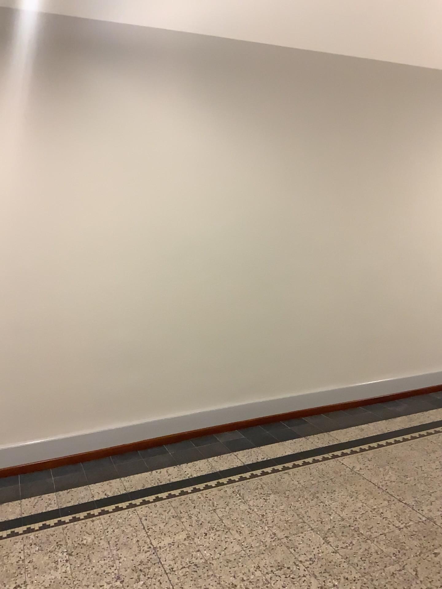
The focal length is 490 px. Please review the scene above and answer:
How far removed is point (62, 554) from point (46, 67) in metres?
2.87

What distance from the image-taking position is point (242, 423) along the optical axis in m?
3.94

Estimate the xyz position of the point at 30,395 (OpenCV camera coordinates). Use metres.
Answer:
(-1.28, 0.73, 3.31)

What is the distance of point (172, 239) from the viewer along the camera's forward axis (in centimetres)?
364

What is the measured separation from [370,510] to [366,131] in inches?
119

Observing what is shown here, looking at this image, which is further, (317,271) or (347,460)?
(317,271)

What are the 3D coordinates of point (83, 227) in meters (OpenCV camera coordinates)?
(-0.94, -0.41, 3.37)

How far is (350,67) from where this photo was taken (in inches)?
162

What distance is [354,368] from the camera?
14.4 ft

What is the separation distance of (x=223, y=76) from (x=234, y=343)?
2048 millimetres

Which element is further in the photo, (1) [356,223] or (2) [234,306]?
(1) [356,223]

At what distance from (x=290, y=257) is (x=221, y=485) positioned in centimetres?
188

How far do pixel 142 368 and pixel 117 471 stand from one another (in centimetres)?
74

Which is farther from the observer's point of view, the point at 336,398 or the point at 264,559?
the point at 336,398

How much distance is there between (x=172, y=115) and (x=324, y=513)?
2.79 m

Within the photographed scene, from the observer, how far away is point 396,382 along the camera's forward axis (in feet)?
14.9

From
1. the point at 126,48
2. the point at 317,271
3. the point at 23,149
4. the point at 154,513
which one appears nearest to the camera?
the point at 154,513

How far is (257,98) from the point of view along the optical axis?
12.5 ft

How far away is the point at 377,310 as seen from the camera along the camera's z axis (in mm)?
4438

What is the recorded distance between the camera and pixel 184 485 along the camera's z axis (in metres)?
3.02

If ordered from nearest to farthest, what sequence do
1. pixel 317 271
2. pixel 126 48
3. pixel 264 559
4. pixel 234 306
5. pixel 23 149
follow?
pixel 264 559
pixel 23 149
pixel 126 48
pixel 234 306
pixel 317 271

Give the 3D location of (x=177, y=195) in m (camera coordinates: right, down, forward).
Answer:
(-0.32, -0.68, 3.62)

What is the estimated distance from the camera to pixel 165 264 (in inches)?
143
